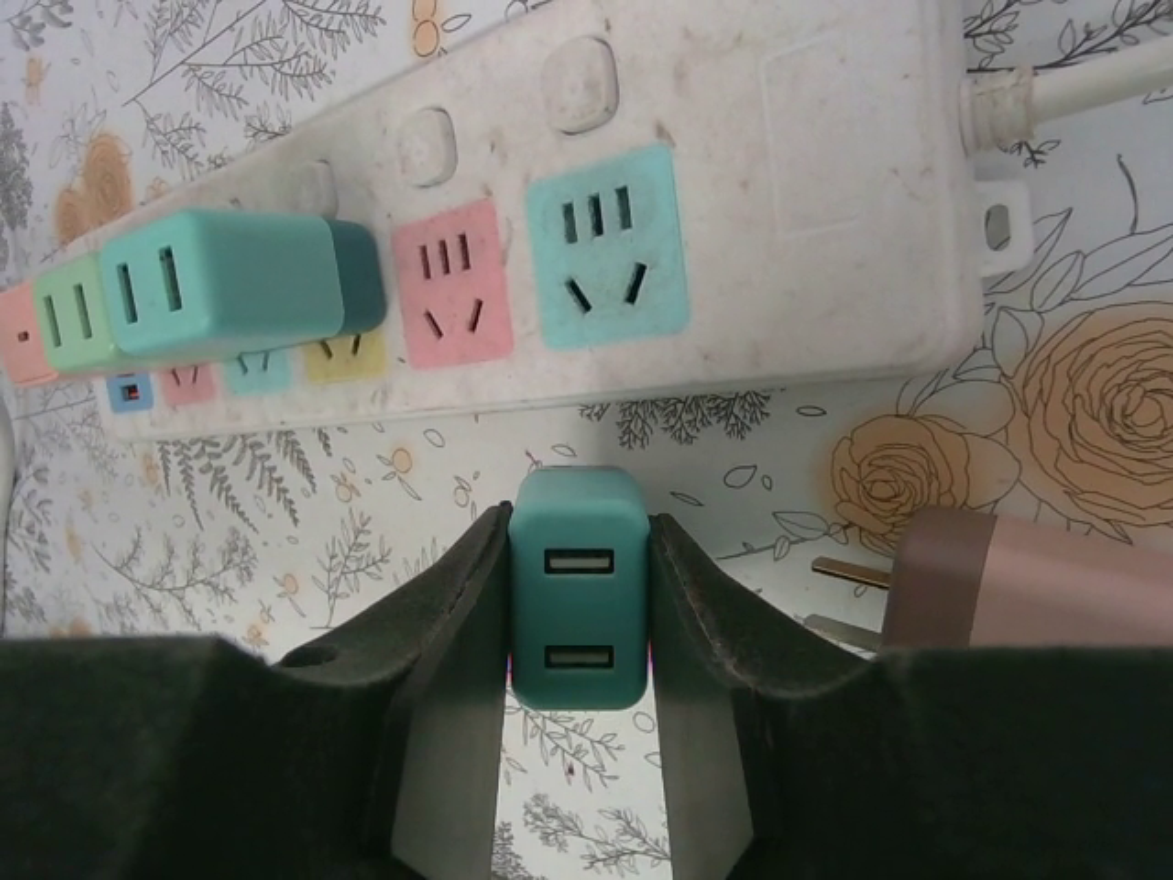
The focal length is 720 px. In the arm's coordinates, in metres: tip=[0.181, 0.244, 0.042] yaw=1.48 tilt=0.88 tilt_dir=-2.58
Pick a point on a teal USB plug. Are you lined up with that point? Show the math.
Teal USB plug: at (581, 591)
Where the gripper would land if lowered vertically: (663, 493)
Gap right in the picture ~ 0.013 m (measured in the arm's xy plane; from this camera angle, the point appears left of the landing spot)
Gap up in the picture ~ -0.004 m
Picture right, in the arm's axes = (cos(yaw), sin(yaw)) = (cos(1.48), sin(1.48)) = (0.091, 0.996)
Picture up, in the arm's axes = (-sin(yaw), cos(yaw)) = (-0.996, 0.091)
Move = gap right * picture right + gap up * picture up = 0.013 * (0.091, 0.996) + (-0.004) * (-0.996, 0.091) = (0.005, 0.013) m
Target = tip + move = (0.181, 0.244) + (0.005, 0.013) = (0.186, 0.257) m
Length of the move = sqrt(0.005**2 + 0.013**2) = 0.014 m
Lined up (within 0.02 m)? 0.014 < 0.02, so yes
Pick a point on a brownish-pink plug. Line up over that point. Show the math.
Brownish-pink plug: at (1027, 583)
Where the gripper would land if lowered vertically: (663, 493)
Gap right in the picture ~ 0.079 m
Gap up in the picture ~ 0.005 m (measured in the arm's xy plane; from this camera angle, the point appears below the landing spot)
Picture right, in the arm's axes = (cos(yaw), sin(yaw)) = (cos(1.48), sin(1.48)) = (0.091, 0.996)
Picture up, in the arm's axes = (-sin(yaw), cos(yaw)) = (-0.996, 0.091)
Move = gap right * picture right + gap up * picture up = 0.079 * (0.091, 0.996) + 0.005 * (-0.996, 0.091) = (0.002, 0.079) m
Target = tip + move = (0.181, 0.244) + (0.002, 0.079) = (0.183, 0.323) m
Length of the move = sqrt(0.002**2 + 0.079**2) = 0.079 m
Lined up to begin with (within 0.02 m)? 0.079 >= 0.02, so no
